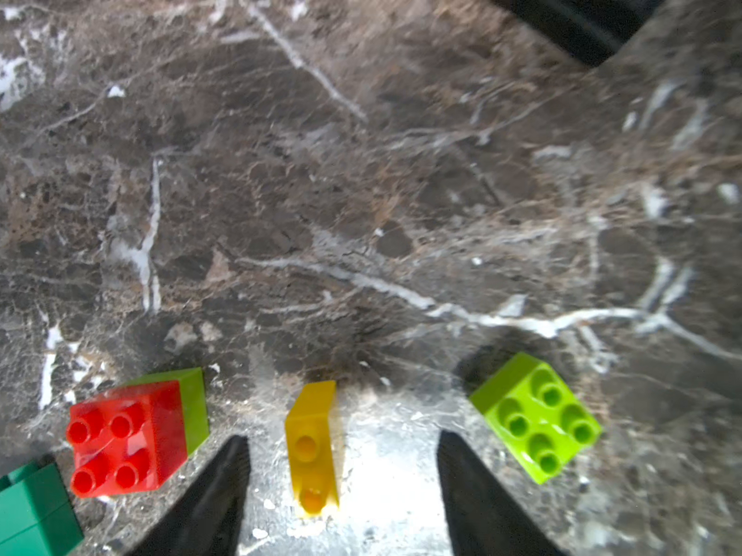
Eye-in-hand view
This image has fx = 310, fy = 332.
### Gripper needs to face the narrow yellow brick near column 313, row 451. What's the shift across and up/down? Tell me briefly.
Just 0.009 meters to the left and 0.011 meters down.

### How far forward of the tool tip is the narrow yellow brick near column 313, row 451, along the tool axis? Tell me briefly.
About 0.006 meters.

